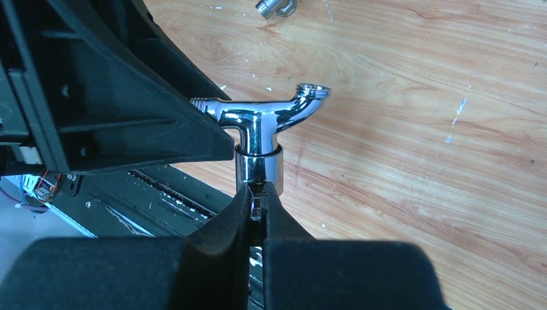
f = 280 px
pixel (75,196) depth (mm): 438
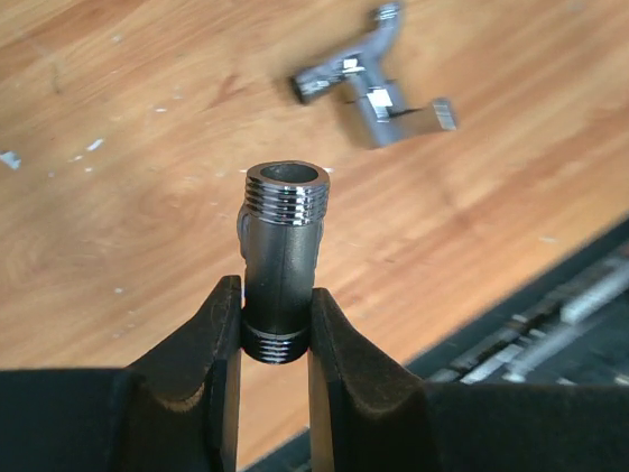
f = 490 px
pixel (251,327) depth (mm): 125
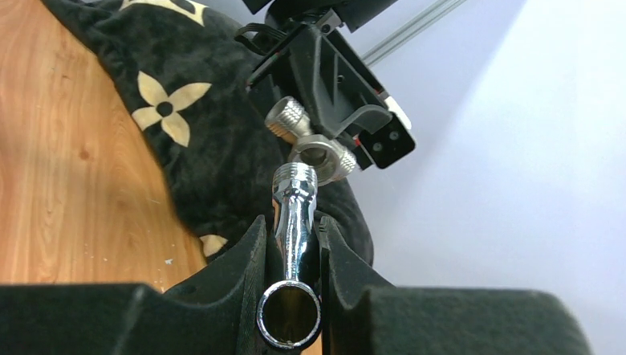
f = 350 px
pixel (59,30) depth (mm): 516
